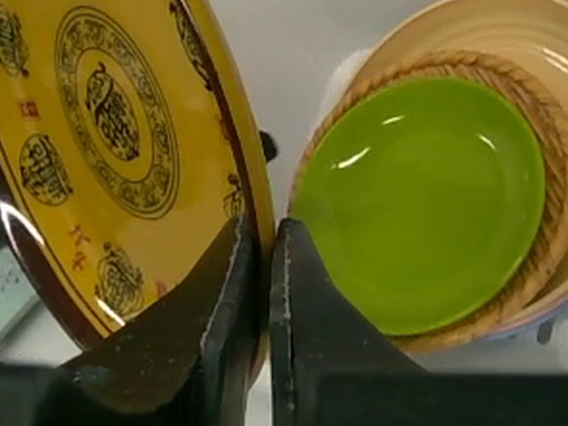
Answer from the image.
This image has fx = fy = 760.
How much distance separates the camera from the spot at (x=284, y=4)? Use inches. No need to be exact. Answer in a sentence. Relative to the camera, the spot at (x=284, y=4) sits at a depth of 21 inches.
For this image, is the spot at (x=218, y=166) less than 3 inches away from the camera? Write 1 for yes and 0 for no. 0
Tell me how far into the scene the spot at (x=54, y=182) sits, measured from the camera. Use inches. No need to be exact. Answer in a sentence. The picture puts the spot at (x=54, y=182) at a depth of 9 inches.
How distant is the spot at (x=203, y=372) from the spot at (x=54, y=182)? Use inches. No need to be exact. Answer in a sentence. The distance of the spot at (x=54, y=182) from the spot at (x=203, y=372) is about 6 inches.
How far does the camera sit from the spot at (x=520, y=160)? Use inches. No need to be exact. Answer in a sentence. In camera coordinates, the spot at (x=520, y=160) has a depth of 15 inches.
